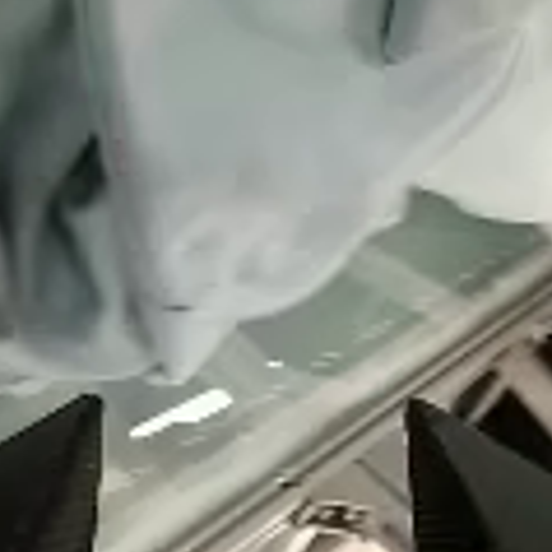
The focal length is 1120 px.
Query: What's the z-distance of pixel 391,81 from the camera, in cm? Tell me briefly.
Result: Pixel 391,81 is at a depth of 27.0 cm.
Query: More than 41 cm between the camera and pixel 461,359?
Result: Yes.
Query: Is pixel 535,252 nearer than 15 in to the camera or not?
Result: No.
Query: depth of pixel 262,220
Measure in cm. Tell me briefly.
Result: The camera sees pixel 262,220 at a depth of 25.8 cm.
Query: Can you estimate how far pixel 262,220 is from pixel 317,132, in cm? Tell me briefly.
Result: distance from pixel 317,132 to pixel 262,220 is roughly 2.4 cm
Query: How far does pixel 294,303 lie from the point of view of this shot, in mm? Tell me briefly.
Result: Seen from the camera, pixel 294,303 lies at a depth of 323 mm.
